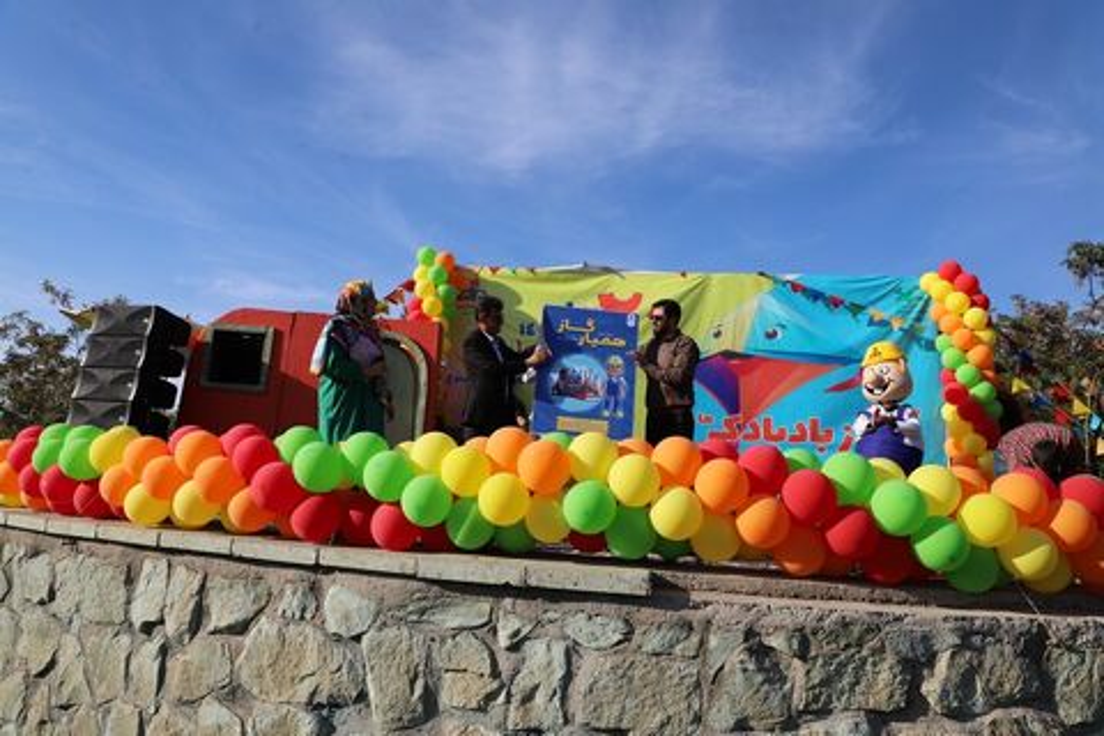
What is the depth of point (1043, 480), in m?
2.867
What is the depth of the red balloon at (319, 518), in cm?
305.9
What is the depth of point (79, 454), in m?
3.811
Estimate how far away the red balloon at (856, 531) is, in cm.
267.0
